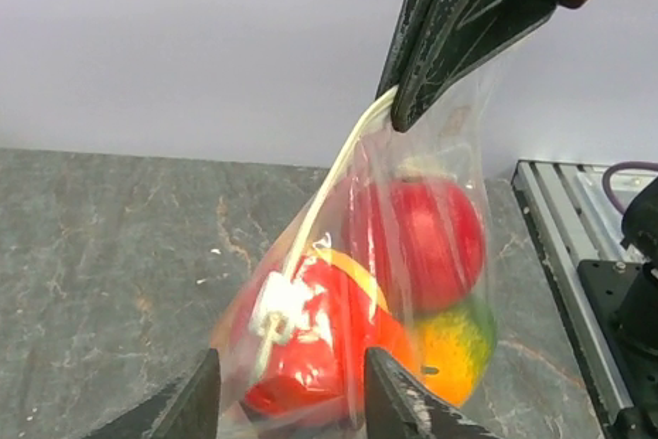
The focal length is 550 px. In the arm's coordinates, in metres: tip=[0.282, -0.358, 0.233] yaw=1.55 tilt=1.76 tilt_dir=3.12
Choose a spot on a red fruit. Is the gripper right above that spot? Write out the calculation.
Red fruit: pixel (418, 227)
Where the gripper would land: (292, 398)
Offset right in the image ≈ 0.052 m
Offset up in the image ≈ 0.090 m
Image right, in the arm's axes = (cos(yaw), sin(yaw)) = (cos(1.55), sin(1.55)) = (0.021, 1.000)
Image up, in the arm's axes = (-sin(yaw), cos(yaw)) = (-1.000, 0.021)
Move = offset right · image right + offset up · image up = 0.052 · (0.021, 1.000) + 0.090 · (-1.000, 0.021) = (-0.089, 0.054) m
Goal = tip + move = (0.282, -0.358) + (-0.089, 0.054) = (0.193, -0.304) m
Distance to move = √((-0.089)² + 0.054²) = 0.104 m
Lined up (within 0.02 m)? 0.104 ≥ 0.02, so no
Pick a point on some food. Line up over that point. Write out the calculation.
Food: pixel (454, 340)
Where the gripper would land: (292, 398)
Offset right in the image ≈ 0.074 m
Offset up in the image ≈ 0.082 m
Image right, in the arm's axes = (cos(yaw), sin(yaw)) = (cos(1.55), sin(1.55)) = (0.021, 1.000)
Image up, in the arm's axes = (-sin(yaw), cos(yaw)) = (-1.000, 0.021)
Move = offset right · image right + offset up · image up = 0.074 · (0.021, 1.000) + 0.082 · (-1.000, 0.021) = (-0.080, 0.076) m
Goal = tip + move = (0.282, -0.358) + (-0.080, 0.076) = (0.202, -0.282) m
Distance to move = √((-0.080)² + 0.076²) = 0.110 m
Already lined up (within 0.02 m)? 0.110 ≥ 0.02, so no
